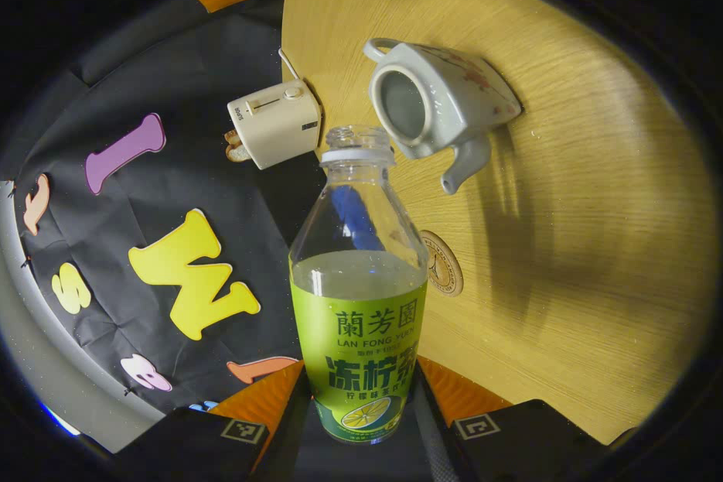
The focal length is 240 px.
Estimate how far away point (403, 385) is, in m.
0.10
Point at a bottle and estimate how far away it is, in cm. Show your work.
Pixel: (358, 257)
Opposite edges: (291, 280), (424, 289)
Size in pixels = √((424 − 291)² + (289 − 280)²) = 133 px
True size ≈ 4.9 cm
Depth = focal length × true size ÷ size in pixels = 240 × 4.9 ÷ 133 = 8.8 cm
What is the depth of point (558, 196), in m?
0.12
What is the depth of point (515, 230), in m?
0.17
